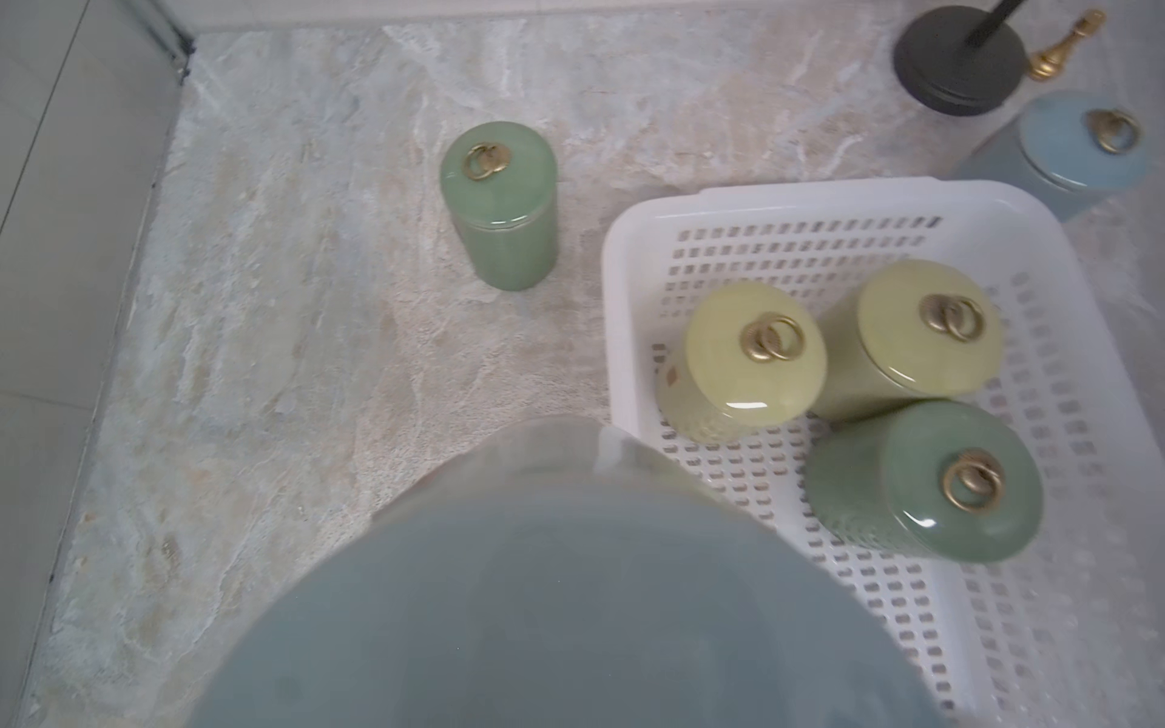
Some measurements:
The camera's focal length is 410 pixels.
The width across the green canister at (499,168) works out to 7.0 cm.
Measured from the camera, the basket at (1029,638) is 24.8 cm away.
